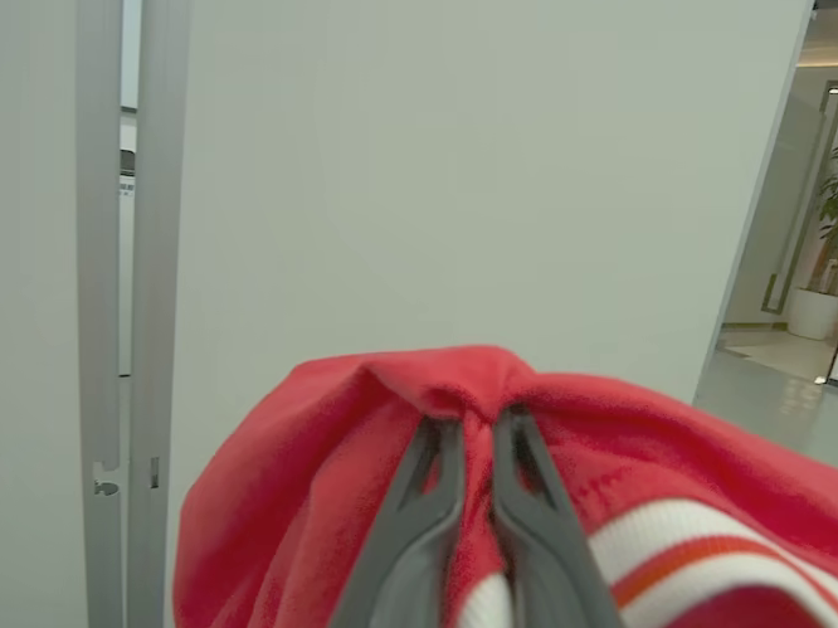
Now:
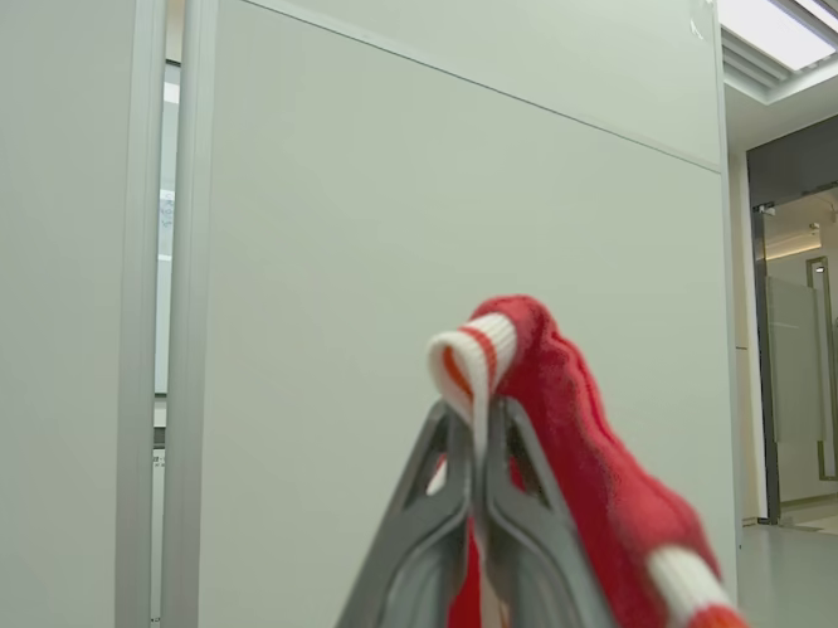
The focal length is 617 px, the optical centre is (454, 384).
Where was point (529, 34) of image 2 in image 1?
out of view
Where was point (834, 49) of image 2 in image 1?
out of view
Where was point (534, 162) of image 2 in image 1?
out of view
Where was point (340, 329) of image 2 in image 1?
[350, 116]
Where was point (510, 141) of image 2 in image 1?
out of view
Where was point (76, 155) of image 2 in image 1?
out of view
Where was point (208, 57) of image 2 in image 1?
out of view
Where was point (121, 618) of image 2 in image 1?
[85, 424]
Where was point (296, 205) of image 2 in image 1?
out of view
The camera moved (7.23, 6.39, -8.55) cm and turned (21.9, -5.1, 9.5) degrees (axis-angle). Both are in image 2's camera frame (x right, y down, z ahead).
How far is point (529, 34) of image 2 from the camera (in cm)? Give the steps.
In image 1: out of view, so can't triangulate
Estimated depth ≈ 93.8 cm
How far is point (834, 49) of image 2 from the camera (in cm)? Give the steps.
In image 1: out of view, so can't triangulate
Estimated depth ≈ 328.7 cm
